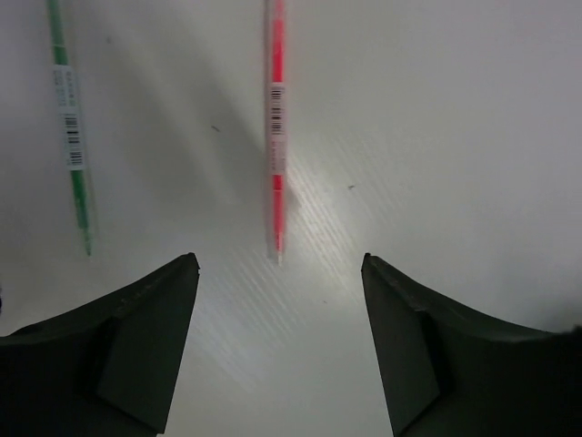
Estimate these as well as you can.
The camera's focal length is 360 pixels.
how far is it the pink pen at <276, 137> to the spot at <334, 302>
Tell me briefly.

Looks like 109 mm.

What depth does the camera see the pink pen at <276, 137> at? Tell me briefly.

Around 193 mm.

So how much further back is the spot at <334, 302> than the spot at <187, 153>, then? Tell me briefly.

That's about 39 mm.

How long would a straight line from the spot at <404, 45> to the spot at <95, 22> be? Tell me briefly.

Somewhere around 158 mm.

Depth to the spot at <116, 99>, please. Tell me briefly.

It's about 174 mm away.

